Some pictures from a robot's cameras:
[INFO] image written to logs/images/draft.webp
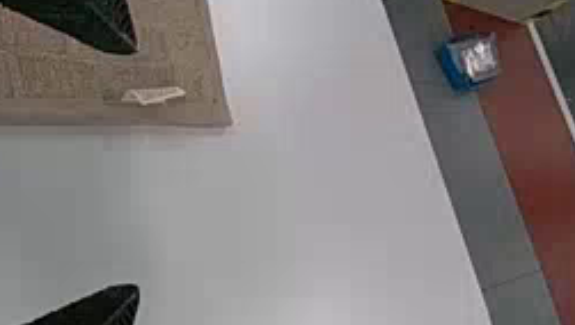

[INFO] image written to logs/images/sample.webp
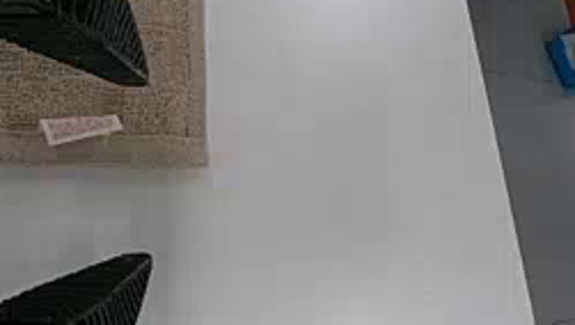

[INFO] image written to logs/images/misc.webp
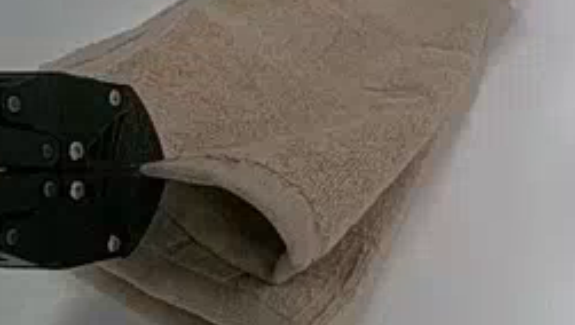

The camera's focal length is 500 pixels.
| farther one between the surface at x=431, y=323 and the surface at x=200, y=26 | the surface at x=200, y=26 |
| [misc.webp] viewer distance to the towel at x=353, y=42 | 0.31m |
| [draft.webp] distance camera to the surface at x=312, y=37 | 0.41m |
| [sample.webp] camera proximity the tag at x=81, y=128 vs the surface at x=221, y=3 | the tag at x=81, y=128 |
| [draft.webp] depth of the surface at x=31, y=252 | 0.24m |
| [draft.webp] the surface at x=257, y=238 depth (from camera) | 0.31m |
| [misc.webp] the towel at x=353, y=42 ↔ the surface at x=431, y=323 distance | 0.18m |
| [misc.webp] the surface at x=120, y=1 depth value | 0.30m |
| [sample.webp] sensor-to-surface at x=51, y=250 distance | 0.20m |
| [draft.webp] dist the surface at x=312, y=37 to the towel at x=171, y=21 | 0.13m |
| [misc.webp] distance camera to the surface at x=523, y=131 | 0.31m |
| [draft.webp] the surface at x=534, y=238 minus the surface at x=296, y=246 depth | 1.66m |
